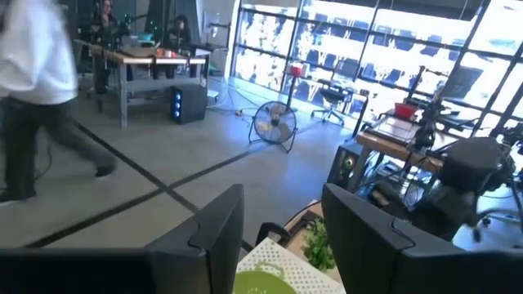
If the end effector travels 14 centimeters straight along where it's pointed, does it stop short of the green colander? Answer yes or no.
yes
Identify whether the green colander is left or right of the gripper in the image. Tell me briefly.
The green colander? left.
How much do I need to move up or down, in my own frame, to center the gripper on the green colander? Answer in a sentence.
I'd say 34.8 centimeters down.
